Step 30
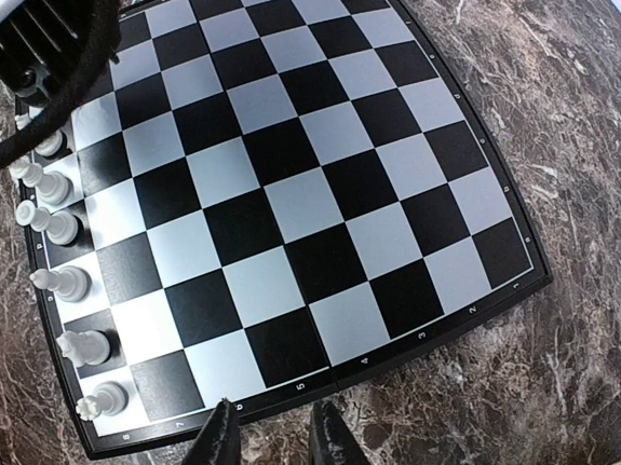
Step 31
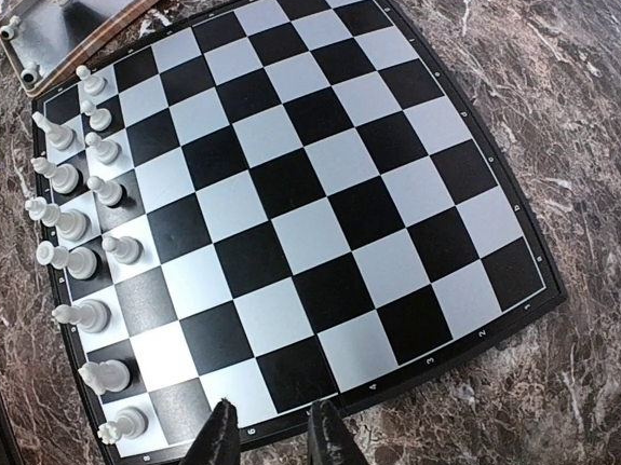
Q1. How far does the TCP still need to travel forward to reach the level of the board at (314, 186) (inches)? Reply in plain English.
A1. About 4.9 inches, forward only.

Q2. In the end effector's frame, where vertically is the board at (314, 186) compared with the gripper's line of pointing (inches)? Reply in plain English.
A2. 1.0 inches up in the tool frame.

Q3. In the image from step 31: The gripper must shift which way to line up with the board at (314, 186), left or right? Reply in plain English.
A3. Should be right.

